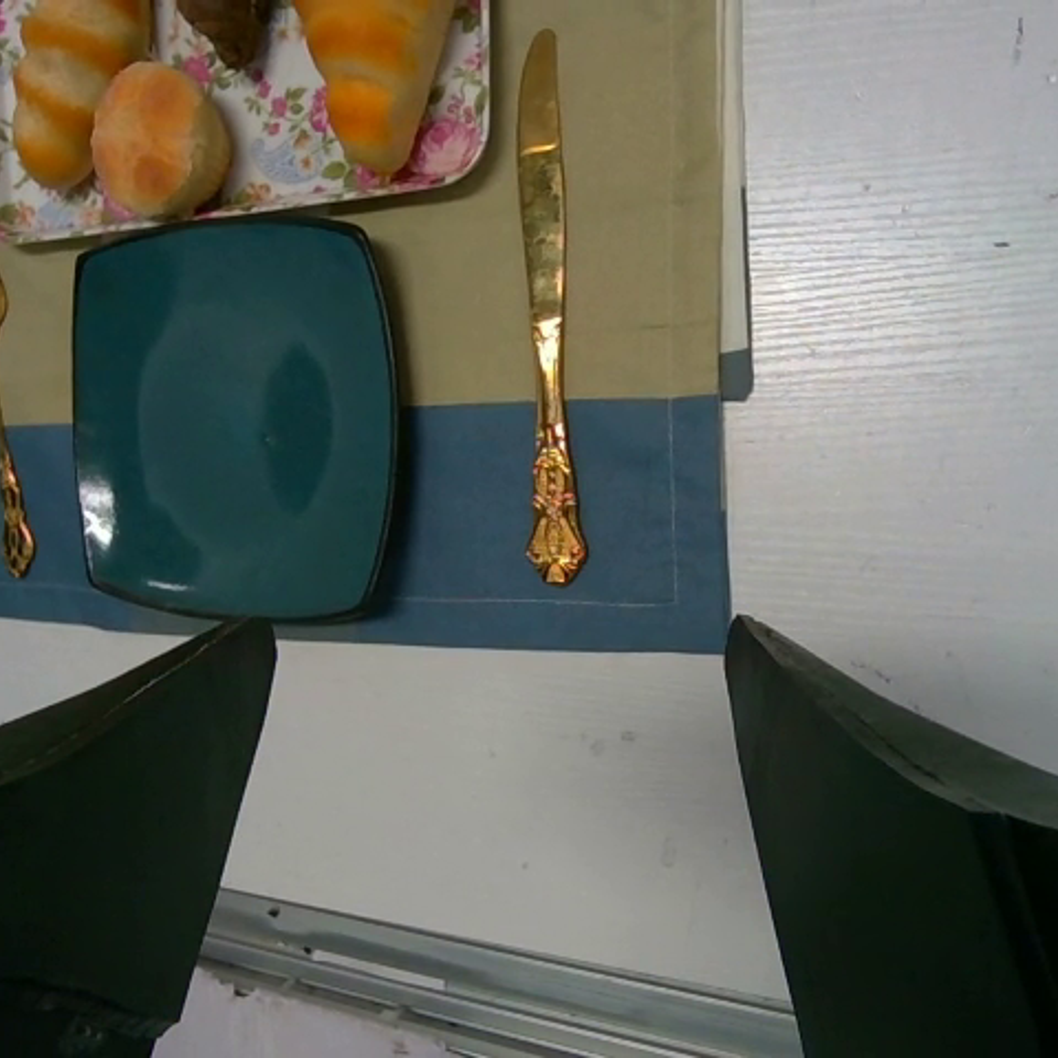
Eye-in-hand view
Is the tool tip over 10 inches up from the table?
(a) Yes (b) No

(b) No

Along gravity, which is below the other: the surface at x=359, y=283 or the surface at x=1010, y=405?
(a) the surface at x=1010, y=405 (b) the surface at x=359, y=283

(a) the surface at x=1010, y=405

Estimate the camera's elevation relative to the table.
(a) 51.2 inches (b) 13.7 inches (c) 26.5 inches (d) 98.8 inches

(b) 13.7 inches

